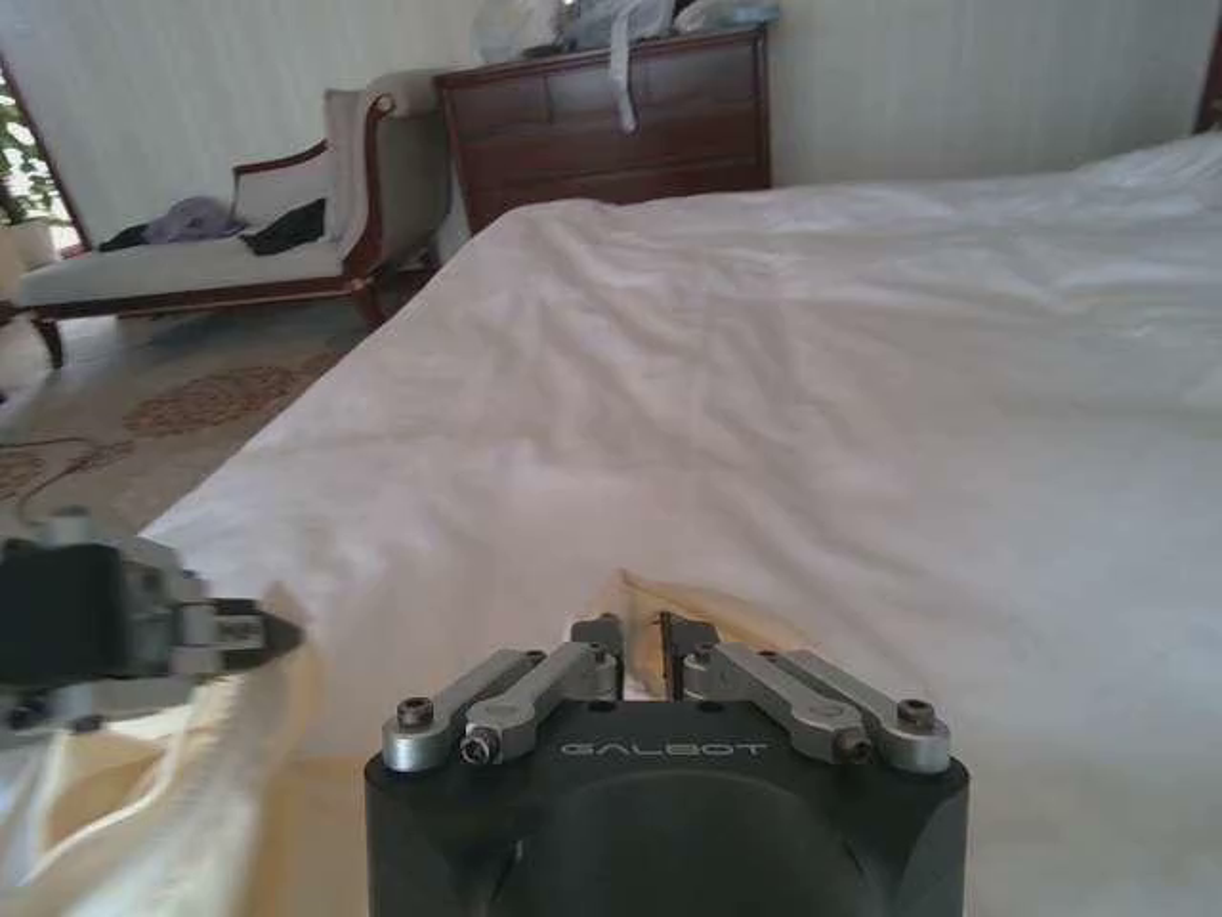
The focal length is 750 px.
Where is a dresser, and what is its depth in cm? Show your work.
Location: (537, 134)
Edge pixels: (453, 151), (767, 105)
Apparent span = sqrt((767 - 453)^2 + (151 - 105)^2) = 317 px
Real span ≈ 113.9 cm
Depth = focal length * real span / apparent span = 750 * 113.9 / 317 = 269.5 cm
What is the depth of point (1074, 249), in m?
0.85
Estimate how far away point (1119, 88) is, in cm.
276.8
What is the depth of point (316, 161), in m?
3.25
